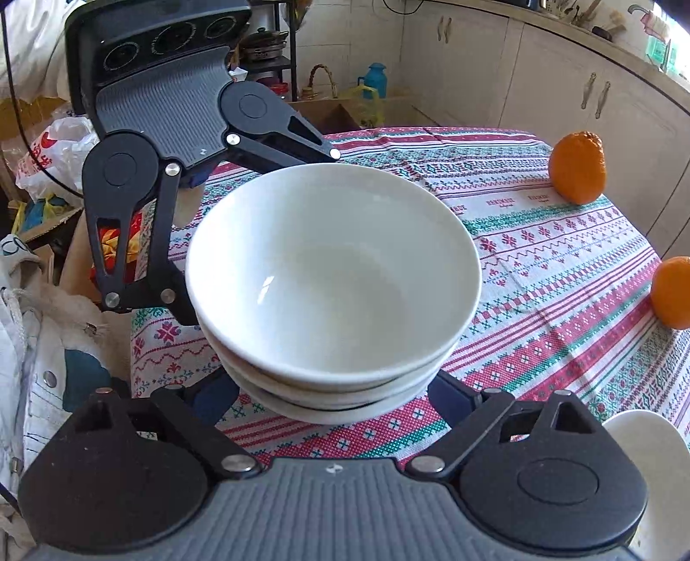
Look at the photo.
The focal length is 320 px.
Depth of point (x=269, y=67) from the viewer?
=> I'd say 1140 millimeters.
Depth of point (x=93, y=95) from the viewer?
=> I'd say 98 millimeters.
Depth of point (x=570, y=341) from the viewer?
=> I'd say 196 millimeters.
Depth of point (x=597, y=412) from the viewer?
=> I'd say 162 millimeters.
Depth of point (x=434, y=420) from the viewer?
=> I'd say 165 millimeters.
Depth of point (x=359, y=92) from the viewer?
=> I'd say 1168 millimeters.
